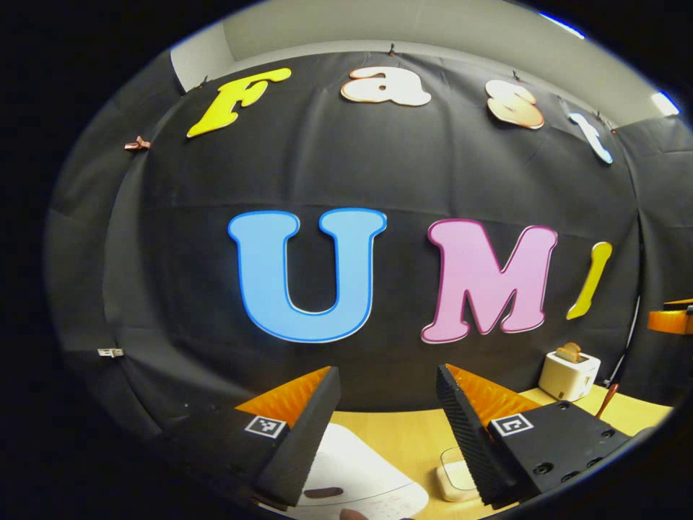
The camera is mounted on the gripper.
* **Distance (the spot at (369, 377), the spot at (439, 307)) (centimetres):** 25.0
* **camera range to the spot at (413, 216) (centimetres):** 43.4
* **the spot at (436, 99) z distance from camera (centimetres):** 44.7
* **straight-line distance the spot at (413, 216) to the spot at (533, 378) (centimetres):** 67.8
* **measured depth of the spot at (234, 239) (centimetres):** 46.0
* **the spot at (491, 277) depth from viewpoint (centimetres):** 42.2
